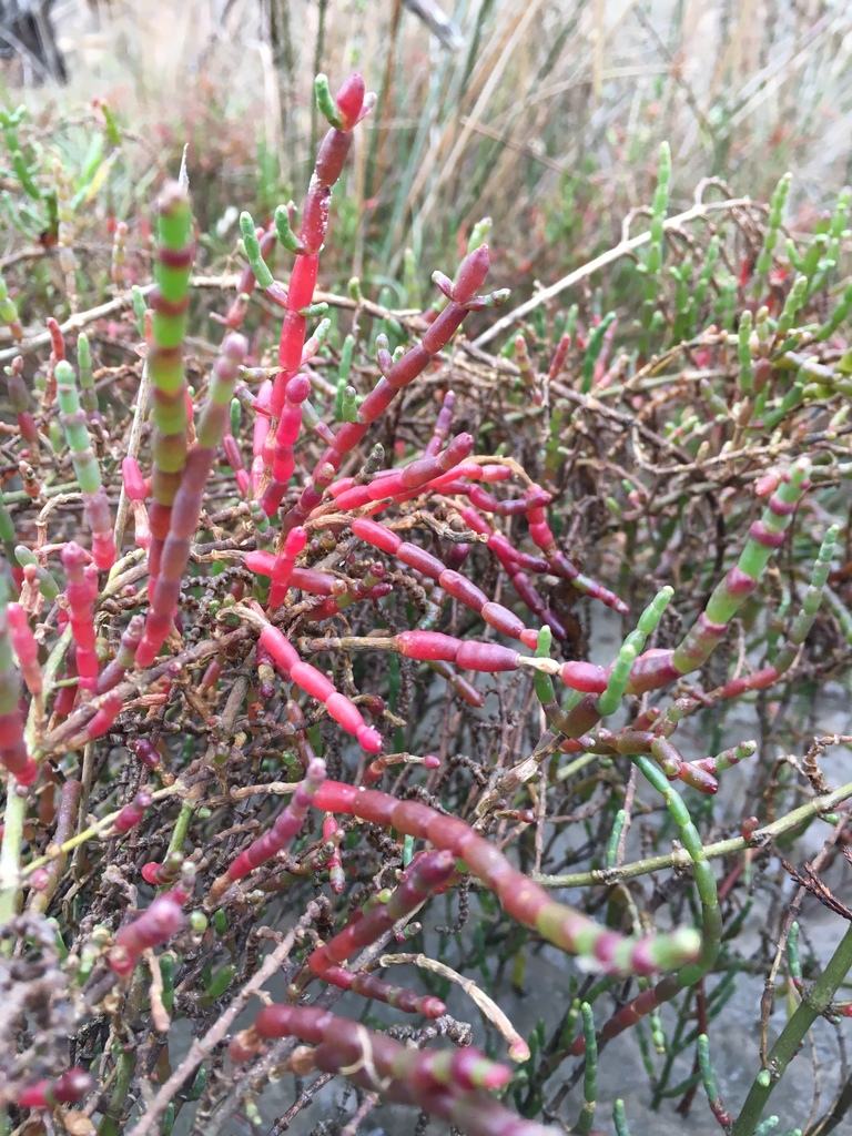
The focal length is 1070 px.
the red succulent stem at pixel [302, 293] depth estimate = 202 mm
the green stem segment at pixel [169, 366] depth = 144 mm
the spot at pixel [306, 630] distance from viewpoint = 232 mm
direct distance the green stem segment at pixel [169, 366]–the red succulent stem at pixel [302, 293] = 63 mm
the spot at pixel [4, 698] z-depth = 159 mm
